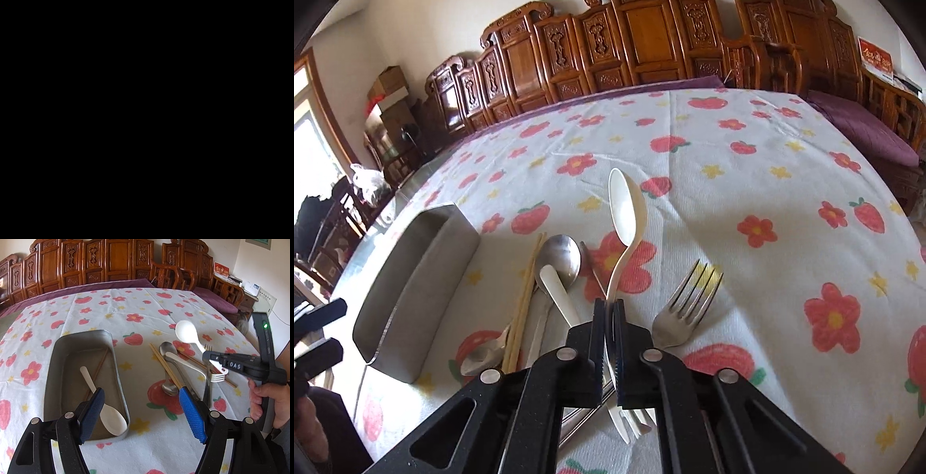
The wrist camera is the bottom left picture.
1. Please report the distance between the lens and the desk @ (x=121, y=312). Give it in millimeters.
Somewhere near 416mm.
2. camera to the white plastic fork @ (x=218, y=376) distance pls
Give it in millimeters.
Close to 257mm.
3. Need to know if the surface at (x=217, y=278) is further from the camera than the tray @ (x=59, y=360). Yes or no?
Yes
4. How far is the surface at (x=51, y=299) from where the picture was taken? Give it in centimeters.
Around 48.7cm.
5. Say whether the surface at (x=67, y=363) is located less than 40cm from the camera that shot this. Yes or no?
Yes
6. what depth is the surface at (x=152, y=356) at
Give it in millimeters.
The surface at (x=152, y=356) sits about 293mm away.
